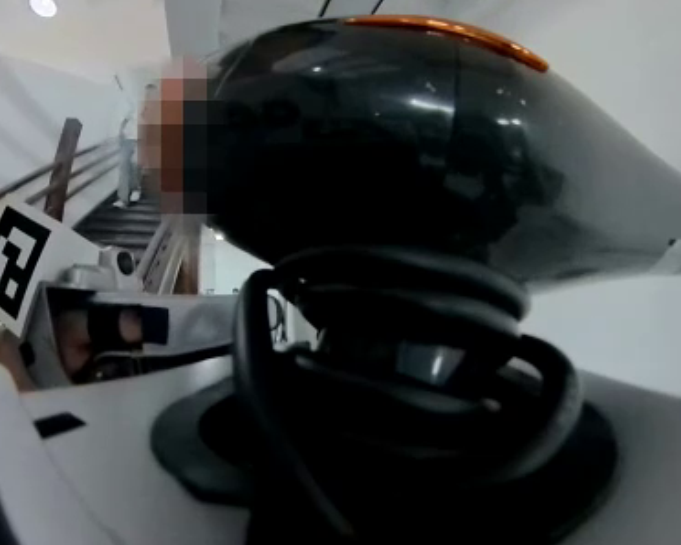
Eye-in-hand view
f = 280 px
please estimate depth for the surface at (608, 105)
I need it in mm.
438 millimeters
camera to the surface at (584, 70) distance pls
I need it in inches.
18.4 inches
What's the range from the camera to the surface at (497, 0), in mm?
672 millimeters
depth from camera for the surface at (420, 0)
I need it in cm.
92.3 centimeters
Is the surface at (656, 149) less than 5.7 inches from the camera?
nope
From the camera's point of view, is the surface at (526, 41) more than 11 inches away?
yep
